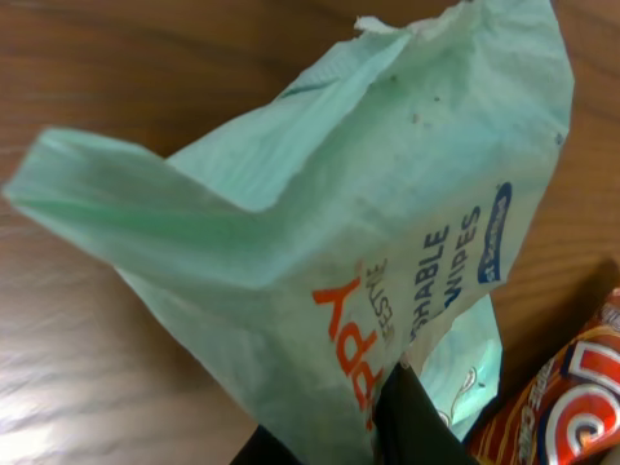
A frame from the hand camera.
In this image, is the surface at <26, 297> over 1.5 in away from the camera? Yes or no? Yes.
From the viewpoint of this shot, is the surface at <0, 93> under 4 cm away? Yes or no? No.
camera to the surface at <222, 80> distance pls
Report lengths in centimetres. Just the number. 9.9
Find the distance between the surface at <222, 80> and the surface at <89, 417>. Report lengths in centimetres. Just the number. 8.6
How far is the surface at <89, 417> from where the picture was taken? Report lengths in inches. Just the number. 4.1
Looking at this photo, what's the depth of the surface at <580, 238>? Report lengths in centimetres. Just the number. 15.1
